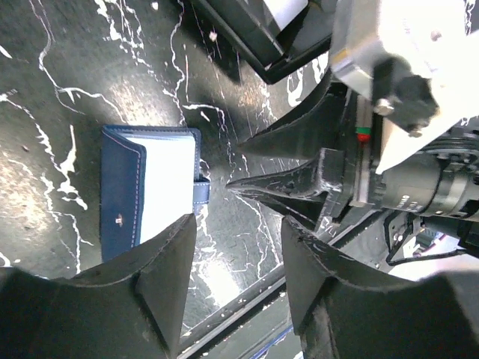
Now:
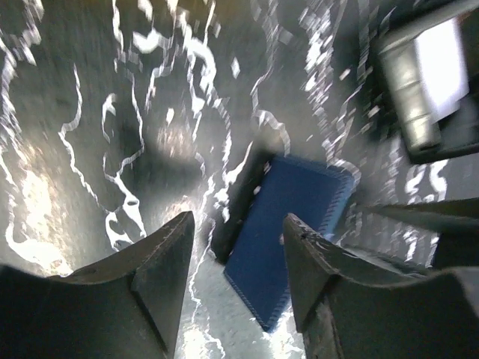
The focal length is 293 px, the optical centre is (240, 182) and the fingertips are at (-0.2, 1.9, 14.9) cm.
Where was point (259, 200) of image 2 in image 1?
[106, 181]
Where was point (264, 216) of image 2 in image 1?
[114, 193]
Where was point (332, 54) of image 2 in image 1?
out of view
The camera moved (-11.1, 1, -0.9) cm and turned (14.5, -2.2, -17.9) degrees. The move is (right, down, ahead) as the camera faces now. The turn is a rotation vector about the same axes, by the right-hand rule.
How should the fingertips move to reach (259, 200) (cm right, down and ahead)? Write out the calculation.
Match in image 1: (106, 181)
Lens distortion: small
Without the rotation = (106, 181) rotated by (-14.5, 2.2, 17.9) degrees = (113, 215)
Parallax in x = 113 - 259 = -146 px
Pixels from centre = 113 - 240 = -127 px
Depth = (focal length * move right - pixels from centre * move ahead) / parallax = (293 * (-11.1) - (-127) * (-0.9)) / (-146) = (-3252.3 - 114.3) / (-146) = -3366.6 / (-146) = 23.1 cm
Right of the camera = (x - centre x) * depth / focal length = (259 - 240) * 23.1 / 293 = 1.5 cm
Down from the camera = (y - centre y) * depth / focal length = (200 - 182) * 23.1 / 293 = 1.4 cm
From the fingertips = (right, down, depth) - fingertips = (1.5, 1.4, 23.1) - (-0.2, 1.9, 14.9) = (1.7, -0.5, 8.2) cm
Between the fingers? no
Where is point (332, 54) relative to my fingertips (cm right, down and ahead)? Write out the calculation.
Match in image 1: out of view, so can't triangulate
Depth ~ 24.0 cm
Right of the camera = (x - centre x) * depth / focal length = (332 - 240) * 24.0 / 293 = 7.5 cm
Down from the camera = (y - centre y) * depth / focal length = (54 - 182) * 24.0 / 293 = -10.5 cm
From the fingertips = (right, down, depth) - fingertips = (7.5, -10.5, 24.0) - (-0.2, 1.9, 14.9) = (7.7, -12.4, 9.1) cm
Between the fingers? no
